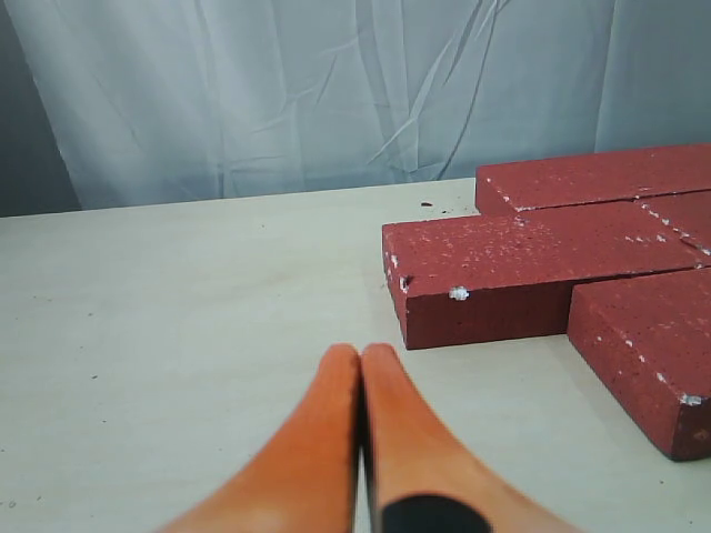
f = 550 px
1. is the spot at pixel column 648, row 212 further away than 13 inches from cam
Yes
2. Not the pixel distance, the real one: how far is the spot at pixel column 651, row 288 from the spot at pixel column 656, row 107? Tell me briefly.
Best guess: 17.7 inches.
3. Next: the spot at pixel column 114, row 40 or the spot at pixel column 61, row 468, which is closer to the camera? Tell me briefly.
The spot at pixel column 61, row 468, I think.
